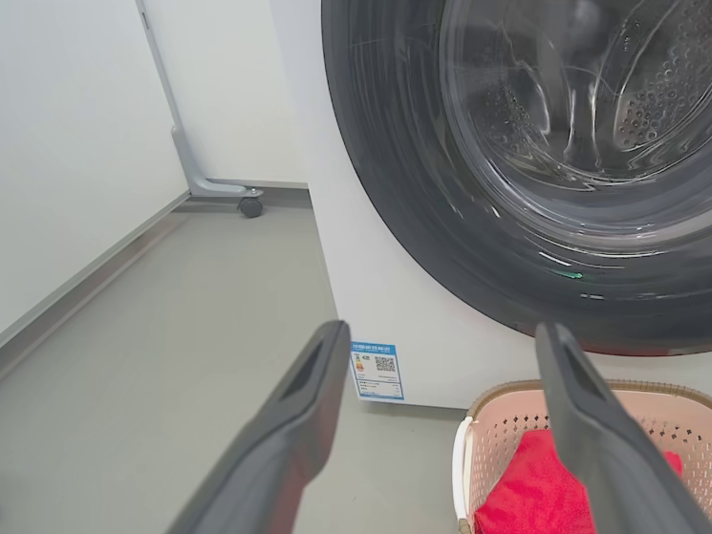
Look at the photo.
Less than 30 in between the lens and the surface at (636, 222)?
yes
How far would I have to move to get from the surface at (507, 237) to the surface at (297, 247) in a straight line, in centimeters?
65 cm
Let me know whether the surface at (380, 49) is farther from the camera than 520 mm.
no
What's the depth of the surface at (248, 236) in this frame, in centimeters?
110 cm
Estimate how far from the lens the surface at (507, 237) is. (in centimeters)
42 cm
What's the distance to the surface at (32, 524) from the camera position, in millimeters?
608 mm
